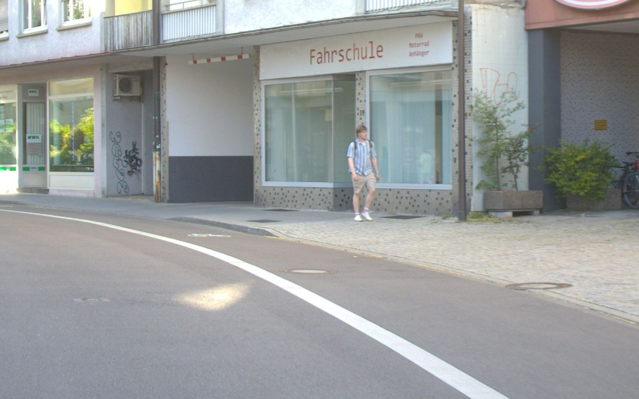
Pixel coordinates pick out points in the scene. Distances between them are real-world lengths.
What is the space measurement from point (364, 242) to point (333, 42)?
932 centimetres

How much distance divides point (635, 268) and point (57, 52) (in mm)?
27429

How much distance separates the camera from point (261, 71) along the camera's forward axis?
132 feet

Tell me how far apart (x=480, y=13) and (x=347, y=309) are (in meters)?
14.3

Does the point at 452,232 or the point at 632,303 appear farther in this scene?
the point at 452,232

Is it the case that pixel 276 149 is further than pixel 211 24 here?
No

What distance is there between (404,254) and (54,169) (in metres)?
27.0

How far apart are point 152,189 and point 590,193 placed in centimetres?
1413

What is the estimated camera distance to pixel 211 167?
39581mm

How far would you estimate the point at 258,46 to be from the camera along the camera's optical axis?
119 ft

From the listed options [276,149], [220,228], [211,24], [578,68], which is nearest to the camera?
[220,228]

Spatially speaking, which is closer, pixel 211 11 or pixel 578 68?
pixel 578 68

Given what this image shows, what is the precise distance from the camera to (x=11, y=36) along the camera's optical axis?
160 feet

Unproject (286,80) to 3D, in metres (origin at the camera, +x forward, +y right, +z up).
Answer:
(35.34, -0.77, 2.74)

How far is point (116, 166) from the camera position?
4243cm

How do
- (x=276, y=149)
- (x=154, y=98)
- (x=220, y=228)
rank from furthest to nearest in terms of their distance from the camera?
(x=154, y=98) > (x=276, y=149) > (x=220, y=228)

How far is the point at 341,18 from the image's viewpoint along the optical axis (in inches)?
1203

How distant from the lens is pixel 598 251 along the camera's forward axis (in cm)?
2173

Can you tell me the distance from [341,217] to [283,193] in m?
5.89

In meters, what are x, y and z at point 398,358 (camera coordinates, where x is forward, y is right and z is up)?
(12.20, 0.63, -1.26)

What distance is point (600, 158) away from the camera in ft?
94.5

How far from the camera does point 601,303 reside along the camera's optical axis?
16487mm

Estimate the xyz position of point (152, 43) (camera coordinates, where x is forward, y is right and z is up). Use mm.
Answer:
(38744, -4258, 3978)
